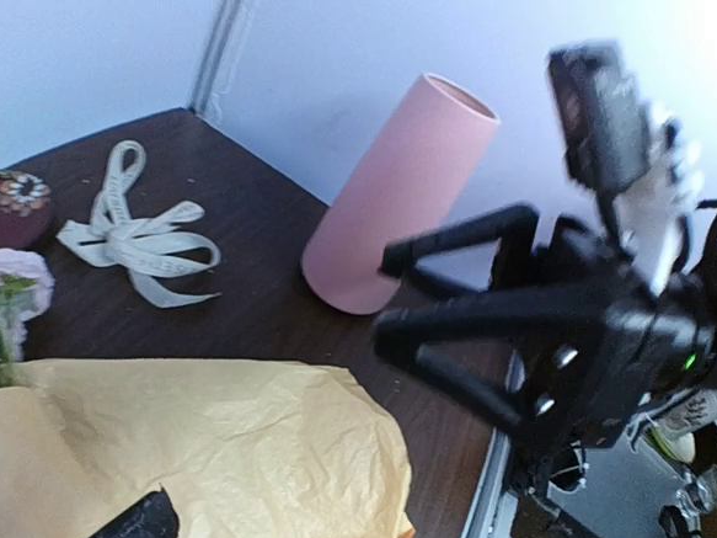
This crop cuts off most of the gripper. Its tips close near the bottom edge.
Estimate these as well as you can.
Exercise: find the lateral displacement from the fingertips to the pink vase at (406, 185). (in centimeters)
5.7 cm to the right
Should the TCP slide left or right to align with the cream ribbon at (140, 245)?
Left
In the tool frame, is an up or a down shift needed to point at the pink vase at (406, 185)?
Up
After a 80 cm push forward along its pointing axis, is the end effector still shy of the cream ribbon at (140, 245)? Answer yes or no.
No
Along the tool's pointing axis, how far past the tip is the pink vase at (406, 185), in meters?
0.325 m
